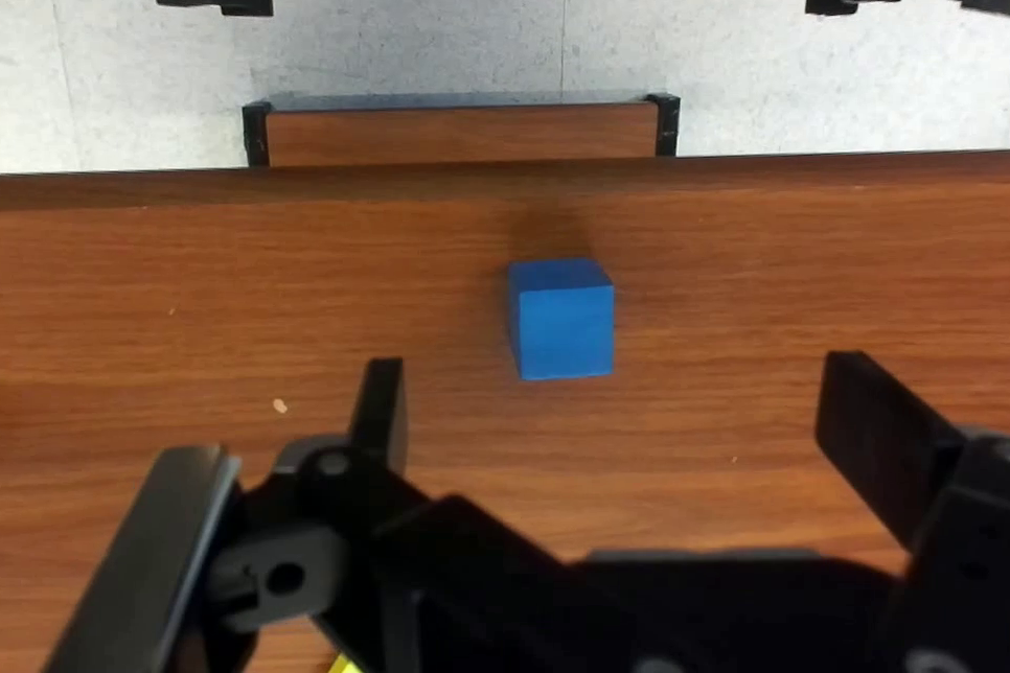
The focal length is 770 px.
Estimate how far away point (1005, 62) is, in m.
0.96
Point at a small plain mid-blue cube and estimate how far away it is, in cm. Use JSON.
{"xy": [565, 331], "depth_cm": 22.5}
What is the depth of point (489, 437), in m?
0.27
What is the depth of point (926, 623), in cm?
7.6
